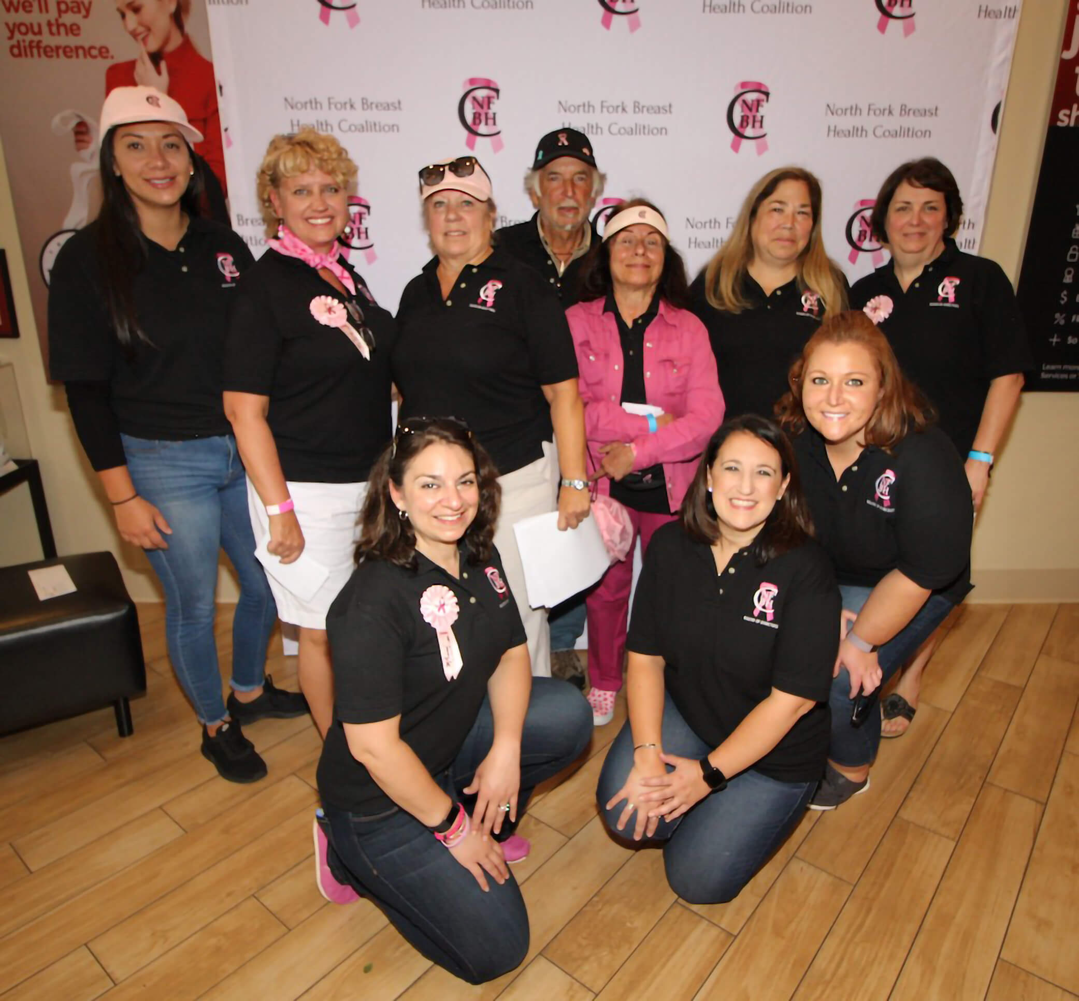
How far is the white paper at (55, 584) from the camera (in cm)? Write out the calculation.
Edges: (32, 586), (70, 576)
Real size: about 13.0 cm
Apparent size = sqrt((70 - 32)^2 + (586 - 576)^2) = 39 px
Focal length: about 780 px
Depth = focal length * real size / apparent size = 780 * 13.0 / 39 = 260.0 cm
